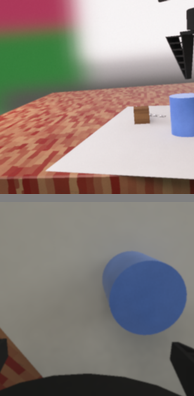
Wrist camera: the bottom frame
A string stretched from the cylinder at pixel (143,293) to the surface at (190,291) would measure 8.6 cm.
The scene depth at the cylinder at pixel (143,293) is 14.5 cm.
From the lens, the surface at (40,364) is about 22.5 cm away.
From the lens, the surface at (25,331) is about 21.4 cm away.
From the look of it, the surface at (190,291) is 21.1 cm from the camera.
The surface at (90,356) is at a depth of 22.5 cm.
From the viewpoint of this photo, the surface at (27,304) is 20.6 cm away.
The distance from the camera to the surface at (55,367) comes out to 22.7 cm.
